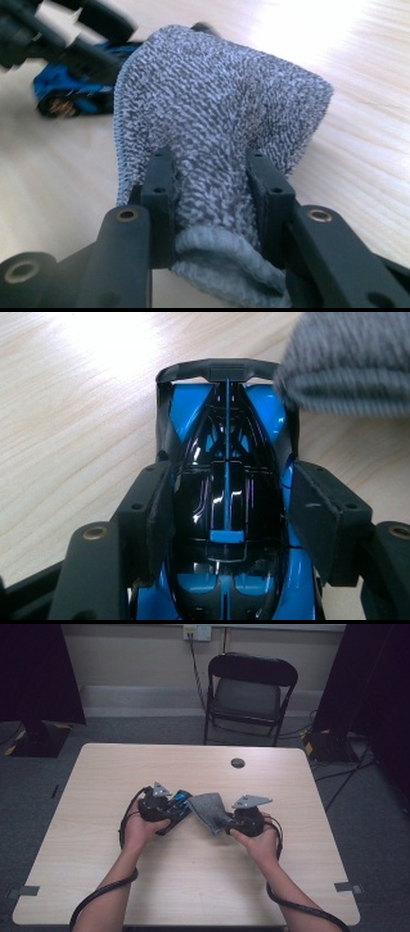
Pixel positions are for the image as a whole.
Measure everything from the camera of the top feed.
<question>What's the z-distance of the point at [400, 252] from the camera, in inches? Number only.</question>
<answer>5.8</answer>
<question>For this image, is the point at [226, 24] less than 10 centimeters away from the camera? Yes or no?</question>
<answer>No</answer>
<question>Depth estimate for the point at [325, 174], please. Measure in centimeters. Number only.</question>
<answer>17.5</answer>
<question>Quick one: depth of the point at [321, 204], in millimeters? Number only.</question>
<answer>164</answer>
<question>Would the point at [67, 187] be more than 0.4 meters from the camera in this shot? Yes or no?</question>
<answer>No</answer>
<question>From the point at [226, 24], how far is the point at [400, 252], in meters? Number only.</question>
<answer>0.240</answer>
